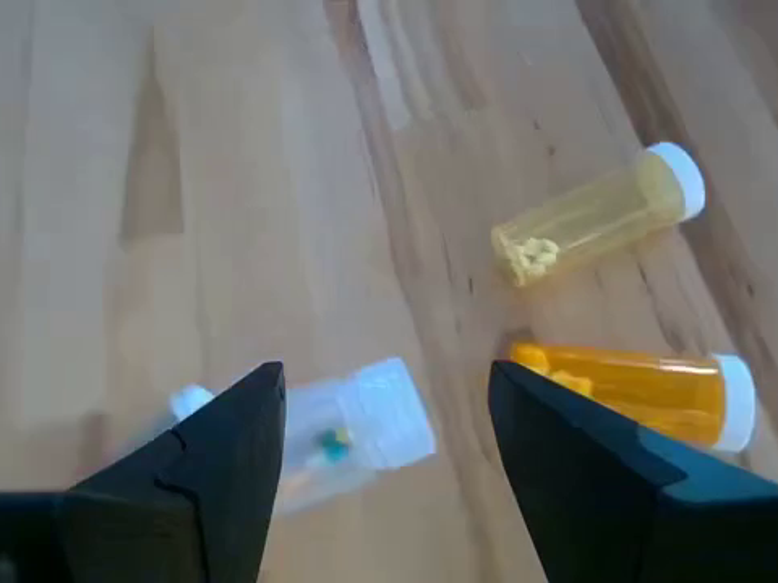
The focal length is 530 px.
Query: What about the yellow bottle seen at (686, 395), within 0.2 m of the jaw tips? (Y/N)
Result: Y.
